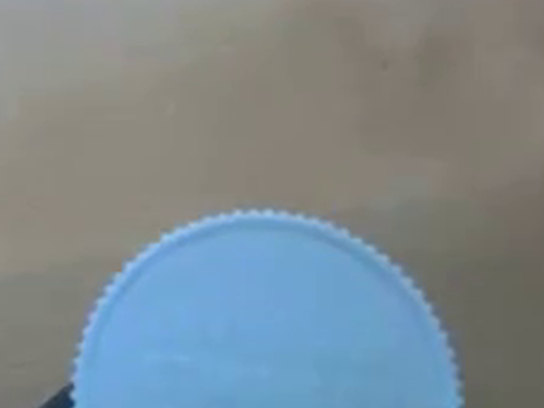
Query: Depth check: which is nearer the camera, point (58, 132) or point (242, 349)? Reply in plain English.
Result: Should be point (242, 349).
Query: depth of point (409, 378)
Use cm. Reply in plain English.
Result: Somewhere near 6.2cm.
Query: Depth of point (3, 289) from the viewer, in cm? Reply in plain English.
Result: 12.3cm.
